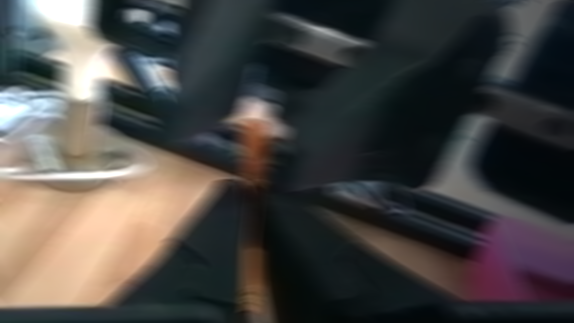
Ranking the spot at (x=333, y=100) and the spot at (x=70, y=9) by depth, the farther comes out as the spot at (x=70, y=9).
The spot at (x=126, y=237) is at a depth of 41.5cm.
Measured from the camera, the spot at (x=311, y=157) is 9.5cm away.
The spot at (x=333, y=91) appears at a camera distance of 11.0cm.
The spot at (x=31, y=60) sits 52.8cm from the camera.
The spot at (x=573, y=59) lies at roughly 14.9cm from the camera.
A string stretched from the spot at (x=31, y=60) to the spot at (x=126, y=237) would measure 26.2cm.
